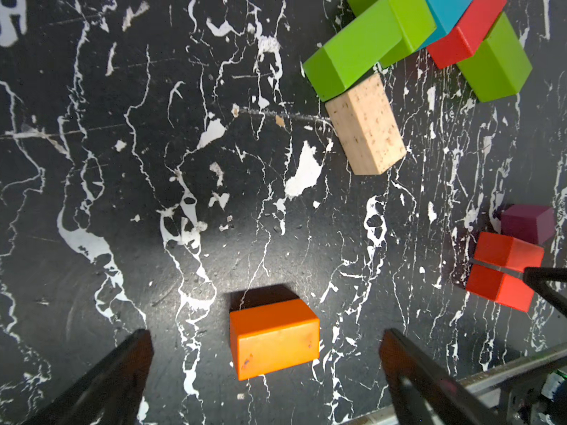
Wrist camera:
Query: What's the depth to the spot at pixel (405, 13)?
Result: Around 0.166 m
Query: nearer the camera? the spot at pixel (174, 369) or the spot at pixel (62, 49)
Result: The spot at pixel (62, 49)
Query: How far off is the spot at pixel (134, 271) from whoever took this picture?
Result: Around 0.146 m
Query: Please report the distance between the lens and the spot at pixel (119, 290).
Result: Around 0.144 m
